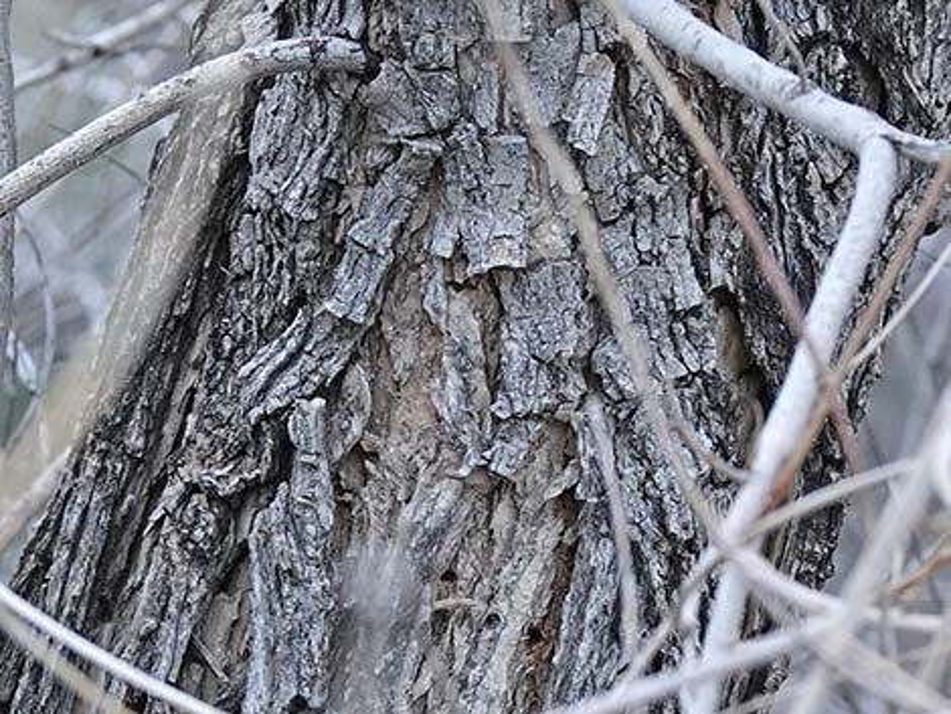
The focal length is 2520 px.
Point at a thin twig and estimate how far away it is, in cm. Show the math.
Location: (616, 524)
Edge pixels: (595, 395), (632, 658)
Span in the image = √((632 - 595)² + (658 - 395)²) = 266 px
True span ≈ 13.4 cm
Depth = focal length · true span / span in the image = 2520 · 13.4 / 266 = 126.9 cm
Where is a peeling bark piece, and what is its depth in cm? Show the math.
Location: (292, 581)
Edge pixels: (280, 710), (316, 399)
Span in the image = √((316 - 280)² + (710 - 399)²) = 313 px
True span ≈ 16.2 cm
Depth = focal length · true span / span in the image = 2520 · 16.2 / 313 = 130.4 cm
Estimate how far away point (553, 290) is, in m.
1.281
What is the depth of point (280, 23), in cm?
132.0
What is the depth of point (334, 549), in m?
1.308
